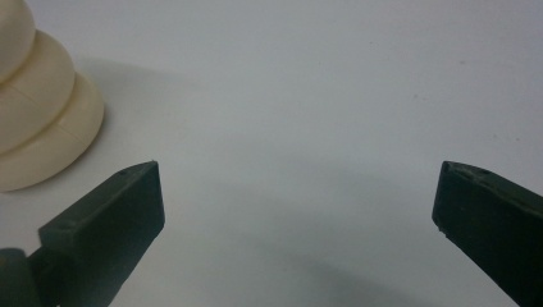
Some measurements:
Input: please estimate depth for pixel (141,94)
Use centimeters. Roughly is fine.
Output: 23
Input: Is pixel (68,283) nearer than 4 centimetres to the camera or not?
Output: No
Input: does pixel (327,88) sit closer to the lens than pixel (284,244) does
Output: No
Input: Does the gap between the lens and pixel (401,184) exceed 10 centimetres?
Output: Yes
Input: what is distance of pixel (53,256) to the camera
Use centimeters. Roughly is fine.
Output: 5
Input: Depth of pixel (231,225) from the viewer (centimeters)? Roughly is fine.
Output: 16
